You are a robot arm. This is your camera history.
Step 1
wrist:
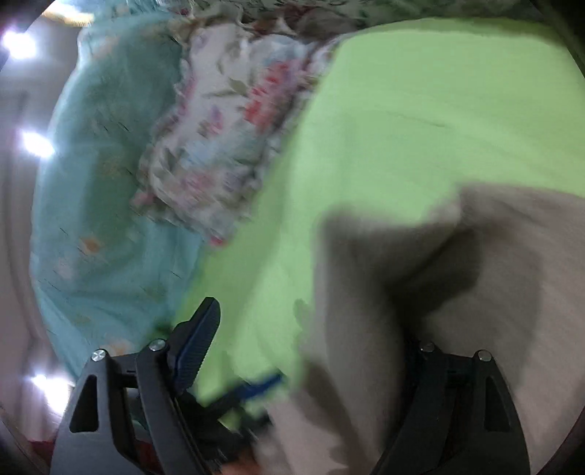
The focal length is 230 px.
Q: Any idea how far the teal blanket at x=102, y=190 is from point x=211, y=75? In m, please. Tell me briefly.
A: Close to 0.297 m.
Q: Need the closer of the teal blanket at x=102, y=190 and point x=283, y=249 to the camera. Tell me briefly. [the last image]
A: Point x=283, y=249, by the look of it.
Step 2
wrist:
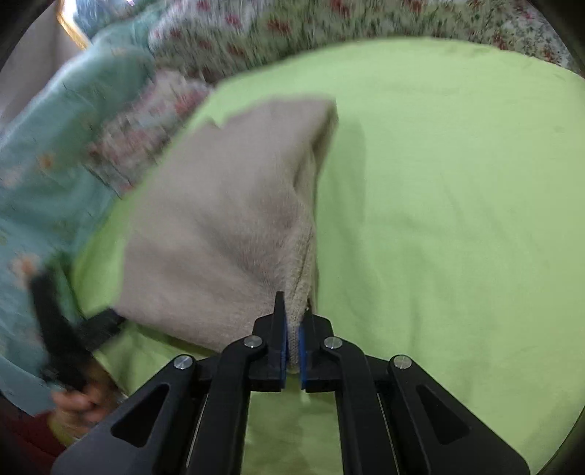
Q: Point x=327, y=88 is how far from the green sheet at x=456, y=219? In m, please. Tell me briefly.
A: Close to 0.273 m.
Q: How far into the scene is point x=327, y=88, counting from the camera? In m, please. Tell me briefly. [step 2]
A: Approximately 0.284 m.
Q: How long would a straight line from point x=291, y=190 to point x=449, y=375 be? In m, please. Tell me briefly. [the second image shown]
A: Best guess: 0.153 m.
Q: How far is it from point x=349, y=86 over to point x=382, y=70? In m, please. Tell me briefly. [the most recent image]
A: Around 0.068 m.
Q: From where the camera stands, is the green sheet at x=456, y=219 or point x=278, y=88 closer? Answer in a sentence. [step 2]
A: Pretty sure it's the green sheet at x=456, y=219.
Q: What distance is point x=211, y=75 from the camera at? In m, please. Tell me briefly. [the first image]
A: Close to 0.244 m.
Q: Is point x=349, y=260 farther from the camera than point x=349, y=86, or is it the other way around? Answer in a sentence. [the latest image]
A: Point x=349, y=86 is deeper.
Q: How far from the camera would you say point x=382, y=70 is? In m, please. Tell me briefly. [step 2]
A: 0.252 m or so.
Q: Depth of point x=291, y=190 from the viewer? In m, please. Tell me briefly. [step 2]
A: Close to 0.143 m.
